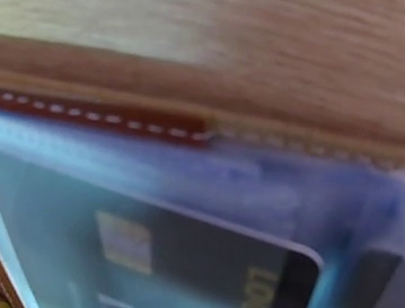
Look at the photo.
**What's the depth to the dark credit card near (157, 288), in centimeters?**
Relative to the camera, the dark credit card near (157, 288) sits at a depth of 7.7 cm.

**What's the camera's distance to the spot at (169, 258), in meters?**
Along the camera's viewing axis, the spot at (169, 258) is 0.071 m out.

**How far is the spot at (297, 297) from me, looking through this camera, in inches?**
In this image, the depth of the spot at (297, 297) is roughly 2.6 in.

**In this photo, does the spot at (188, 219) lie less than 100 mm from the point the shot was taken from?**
yes

